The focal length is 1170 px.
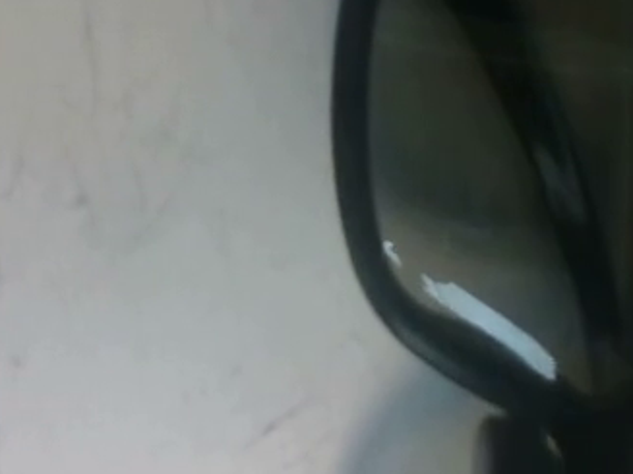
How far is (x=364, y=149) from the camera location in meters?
0.145

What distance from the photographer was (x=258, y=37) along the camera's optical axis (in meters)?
0.143

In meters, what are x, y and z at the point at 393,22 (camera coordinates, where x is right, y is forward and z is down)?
(0.009, 0.142, -0.026)

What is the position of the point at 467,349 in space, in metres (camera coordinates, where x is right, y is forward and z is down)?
(0.019, 0.150, 0.014)

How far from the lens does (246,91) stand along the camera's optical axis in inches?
5.70

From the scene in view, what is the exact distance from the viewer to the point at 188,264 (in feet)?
0.492

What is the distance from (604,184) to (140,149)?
0.190 ft

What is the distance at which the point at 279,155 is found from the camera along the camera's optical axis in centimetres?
14.7

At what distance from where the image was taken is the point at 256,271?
15.0 cm

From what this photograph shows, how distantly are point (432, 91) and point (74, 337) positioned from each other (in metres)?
0.056

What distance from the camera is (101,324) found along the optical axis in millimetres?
152

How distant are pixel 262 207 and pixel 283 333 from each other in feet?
0.056

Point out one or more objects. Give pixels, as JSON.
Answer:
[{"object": "glasses", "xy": [548, 95]}]

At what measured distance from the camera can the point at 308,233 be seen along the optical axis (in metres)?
0.149

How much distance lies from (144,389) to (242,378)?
0.043 feet
